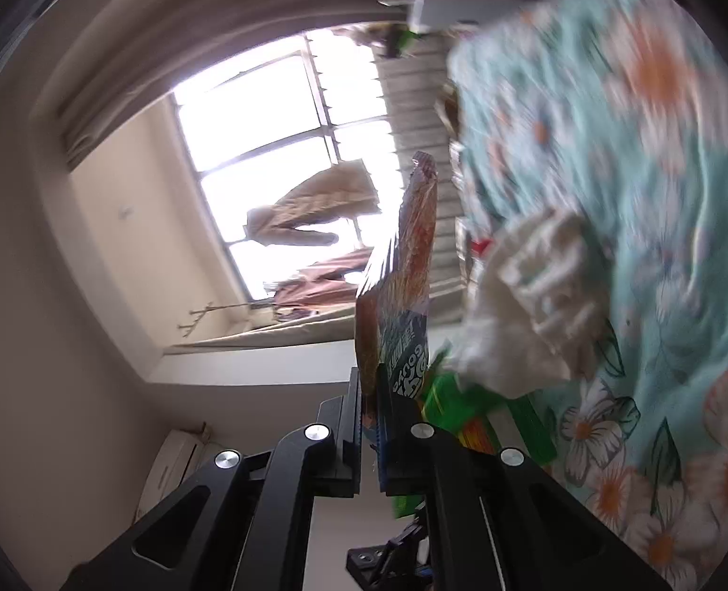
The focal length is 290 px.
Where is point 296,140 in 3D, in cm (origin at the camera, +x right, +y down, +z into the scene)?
(-55.7, -128.4, 211.7)

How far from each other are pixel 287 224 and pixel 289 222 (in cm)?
2.0

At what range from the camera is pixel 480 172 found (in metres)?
0.262

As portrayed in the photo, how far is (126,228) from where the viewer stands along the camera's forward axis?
1.763 metres

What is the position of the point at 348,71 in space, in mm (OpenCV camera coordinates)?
(-116, -1666, 1689)

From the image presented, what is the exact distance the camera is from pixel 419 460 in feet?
0.226

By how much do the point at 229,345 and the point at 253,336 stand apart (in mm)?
204

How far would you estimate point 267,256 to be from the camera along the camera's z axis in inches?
96.11

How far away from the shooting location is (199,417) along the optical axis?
1697mm

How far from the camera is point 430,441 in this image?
0.232 ft

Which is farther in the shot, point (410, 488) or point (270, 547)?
point (410, 488)

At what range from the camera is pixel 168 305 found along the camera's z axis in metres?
2.189

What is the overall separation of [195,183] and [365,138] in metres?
1.660

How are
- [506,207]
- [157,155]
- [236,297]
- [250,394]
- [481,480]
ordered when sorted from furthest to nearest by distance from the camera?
[236,297], [157,155], [250,394], [506,207], [481,480]

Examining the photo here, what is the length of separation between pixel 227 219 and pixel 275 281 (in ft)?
3.101

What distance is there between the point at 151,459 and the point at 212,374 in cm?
117.5

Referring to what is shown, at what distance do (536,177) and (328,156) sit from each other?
7.367ft

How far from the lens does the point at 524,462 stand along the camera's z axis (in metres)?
0.059

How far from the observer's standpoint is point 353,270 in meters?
2.236

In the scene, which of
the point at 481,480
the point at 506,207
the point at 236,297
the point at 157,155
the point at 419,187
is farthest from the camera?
the point at 236,297

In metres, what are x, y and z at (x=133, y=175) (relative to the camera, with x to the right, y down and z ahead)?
(-2.034, -1.083, 1.808)

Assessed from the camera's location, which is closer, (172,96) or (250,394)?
(250,394)
